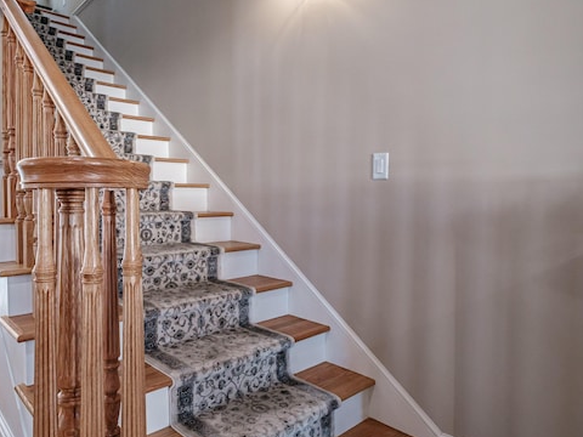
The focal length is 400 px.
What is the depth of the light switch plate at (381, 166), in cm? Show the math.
Endpoints: (380, 152), (380, 180)
Physical size ≈ 12.2 cm
Apparent size = 180 − 152 = 28 px
Depth = focal length × physical size ÷ apparent size = 400 × 12.2 ÷ 28 = 174.3 cm
